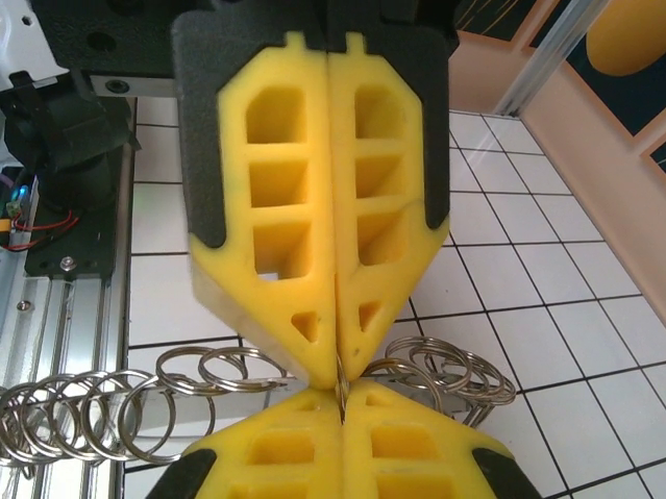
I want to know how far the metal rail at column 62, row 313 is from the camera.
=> 36.1cm, roughly.
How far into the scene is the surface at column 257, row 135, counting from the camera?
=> Approximately 7.8cm.
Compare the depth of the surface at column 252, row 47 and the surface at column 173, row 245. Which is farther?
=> The surface at column 173, row 245 is the more distant one.
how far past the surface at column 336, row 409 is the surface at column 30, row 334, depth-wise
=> 26.7cm more distance.
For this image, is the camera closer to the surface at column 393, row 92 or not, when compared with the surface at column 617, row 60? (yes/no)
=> Yes
